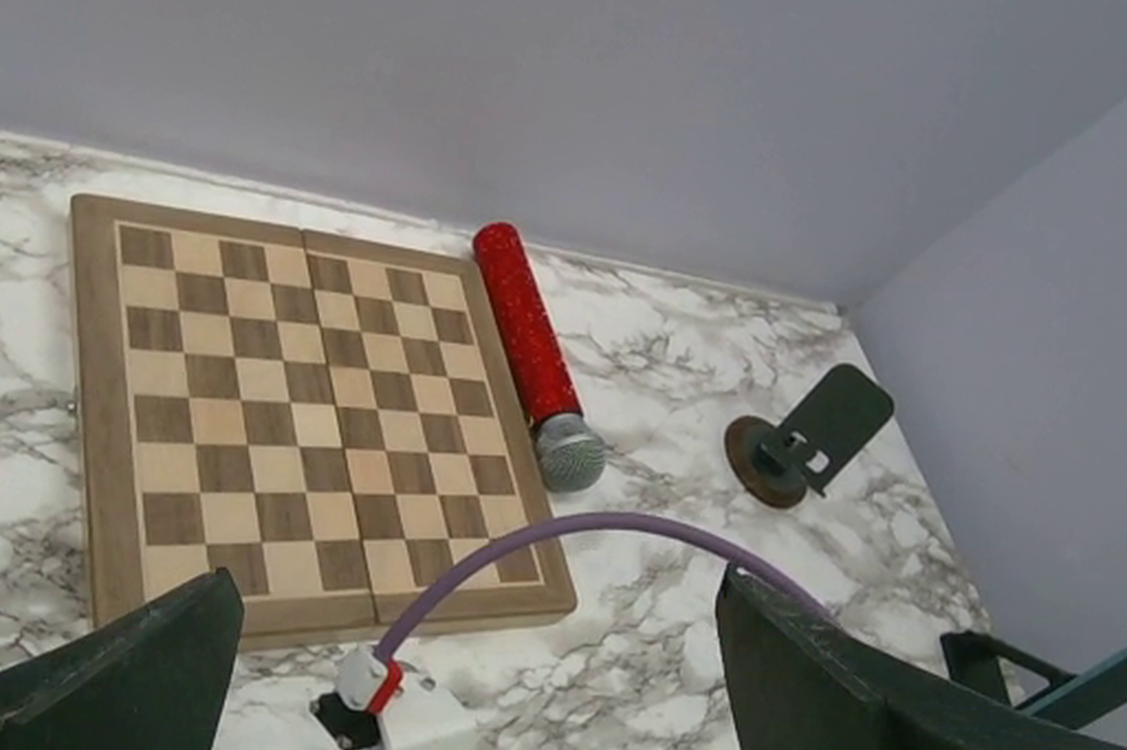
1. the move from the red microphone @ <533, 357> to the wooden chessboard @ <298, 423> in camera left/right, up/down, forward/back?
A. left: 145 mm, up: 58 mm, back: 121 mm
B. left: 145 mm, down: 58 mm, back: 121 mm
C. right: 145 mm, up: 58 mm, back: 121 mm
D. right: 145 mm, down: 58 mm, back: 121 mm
B.
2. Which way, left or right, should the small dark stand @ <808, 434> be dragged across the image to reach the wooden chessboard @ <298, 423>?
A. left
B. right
A.
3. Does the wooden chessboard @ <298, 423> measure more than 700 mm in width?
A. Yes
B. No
B.
